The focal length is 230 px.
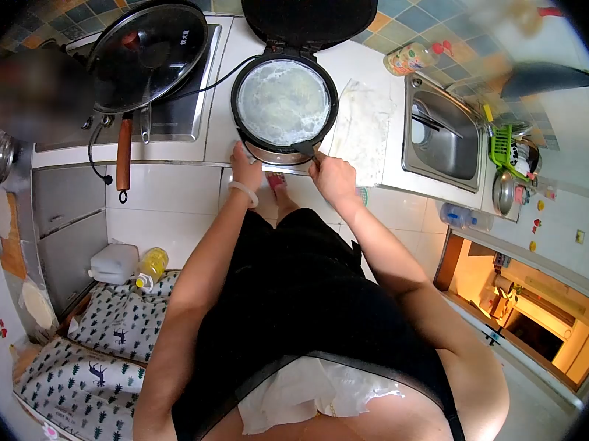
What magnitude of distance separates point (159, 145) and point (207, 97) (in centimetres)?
18.0

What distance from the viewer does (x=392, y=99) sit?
624mm

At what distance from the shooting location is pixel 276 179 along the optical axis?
1261mm

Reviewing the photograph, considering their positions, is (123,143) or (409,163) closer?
(123,143)

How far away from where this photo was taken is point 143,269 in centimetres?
100.6

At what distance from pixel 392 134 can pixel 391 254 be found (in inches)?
19.18

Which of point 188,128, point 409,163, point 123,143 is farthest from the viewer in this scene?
point 409,163

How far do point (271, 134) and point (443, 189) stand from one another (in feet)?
2.363

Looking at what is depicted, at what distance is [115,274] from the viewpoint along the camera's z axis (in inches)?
35.43

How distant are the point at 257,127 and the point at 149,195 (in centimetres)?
119.8

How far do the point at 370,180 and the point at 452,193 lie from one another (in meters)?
0.466

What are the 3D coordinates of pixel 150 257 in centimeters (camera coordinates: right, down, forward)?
(-82.9, 20.8, 110.6)

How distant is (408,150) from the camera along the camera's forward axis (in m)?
0.687

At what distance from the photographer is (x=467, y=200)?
0.842 metres

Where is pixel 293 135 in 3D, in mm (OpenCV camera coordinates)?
(-1, -225, 567)

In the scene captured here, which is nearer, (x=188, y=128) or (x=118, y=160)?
(x=118, y=160)

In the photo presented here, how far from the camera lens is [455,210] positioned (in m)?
1.490

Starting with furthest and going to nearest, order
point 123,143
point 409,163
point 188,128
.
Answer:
point 409,163 → point 188,128 → point 123,143

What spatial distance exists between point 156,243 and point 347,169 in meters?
1.227

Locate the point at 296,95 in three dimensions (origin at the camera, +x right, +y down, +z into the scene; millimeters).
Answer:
(8, -332, 536)

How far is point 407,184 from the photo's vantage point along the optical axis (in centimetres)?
72.1

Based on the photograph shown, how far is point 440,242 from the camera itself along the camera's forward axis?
175.6 cm
